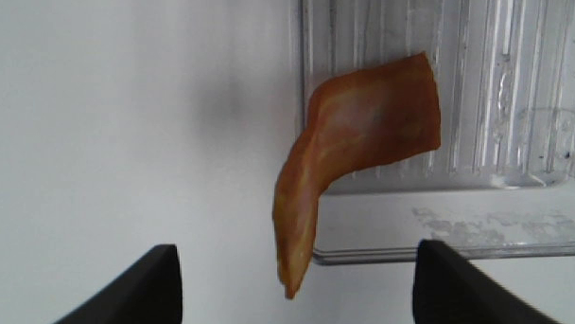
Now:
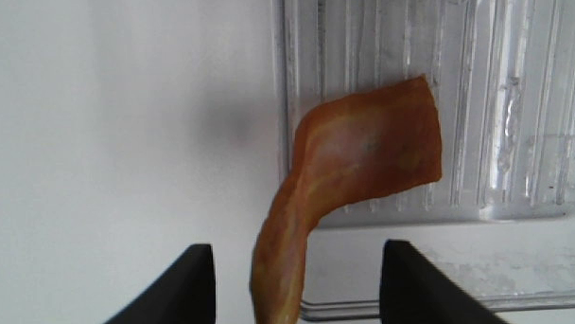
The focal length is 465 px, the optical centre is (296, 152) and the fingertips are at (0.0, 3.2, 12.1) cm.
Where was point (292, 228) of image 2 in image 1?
[307, 177]
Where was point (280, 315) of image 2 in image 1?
[296, 249]
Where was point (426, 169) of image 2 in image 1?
[427, 138]
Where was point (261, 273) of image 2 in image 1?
[283, 201]
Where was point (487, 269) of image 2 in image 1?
[480, 226]
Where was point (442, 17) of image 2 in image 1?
[440, 0]
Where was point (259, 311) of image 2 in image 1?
[280, 236]
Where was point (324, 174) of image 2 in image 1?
[334, 142]
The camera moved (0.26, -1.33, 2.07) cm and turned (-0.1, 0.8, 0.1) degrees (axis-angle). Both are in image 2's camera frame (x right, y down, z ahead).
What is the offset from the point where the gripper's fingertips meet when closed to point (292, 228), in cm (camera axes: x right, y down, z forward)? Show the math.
Match in image 1: (307, 177)
Lens distortion: small
Corrected for the turn = (307, 177) rotated by (0.1, -0.8, -0.1) degrees = (301, 176)
Shift in y = 176 − 228 = -52 px
Pixels from centre = 176 − 152 = 24 px
Depth = (focal length × move down − pixels from centre × move ahead) / shift = (465 × (-1.33) − 24 × 2.07) / (-52) = (-618.45 − 49.68) / (-52) = -668.13 / (-52) = 12.8 cm
Right of the camera = (x − centre x) × depth / focal length = (292 − 296) × 12.8 / 465 = -0.1 cm
Down from the camera = (y − centre y) × depth / focal length = (228 − 152) × 12.8 / 465 = 2.1 cm
From the fingertips = (right, down, depth) − fingertips = (-0.1, 2.1, 12.8) − (0.0, 3.2, 12.1) = (-0.1, -1.1, 0.7) cm
If I closed now, would that point be between the fingertips? maybe
